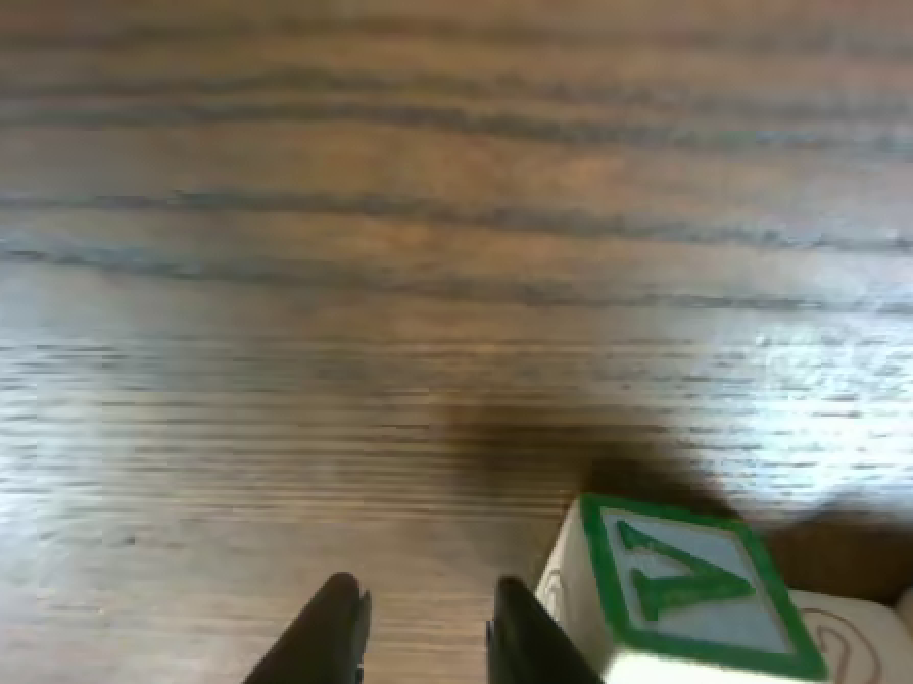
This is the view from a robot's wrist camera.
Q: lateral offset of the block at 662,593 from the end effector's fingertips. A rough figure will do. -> Right by 3cm.
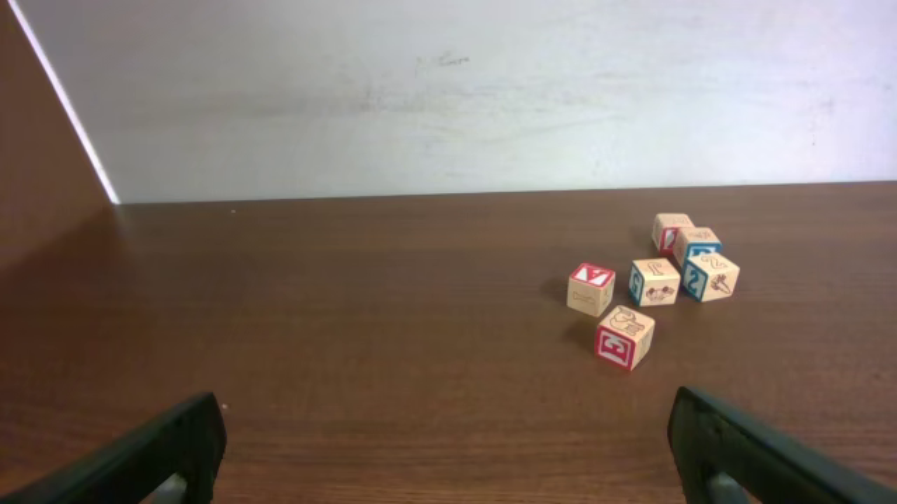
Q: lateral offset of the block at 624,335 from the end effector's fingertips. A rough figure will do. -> Right by 12cm.
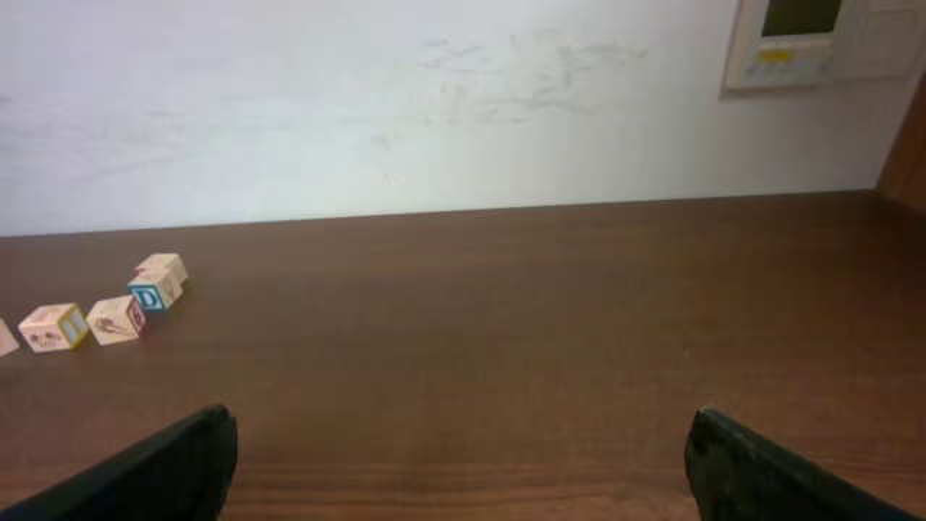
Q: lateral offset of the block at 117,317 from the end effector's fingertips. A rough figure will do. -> Left by 30cm.
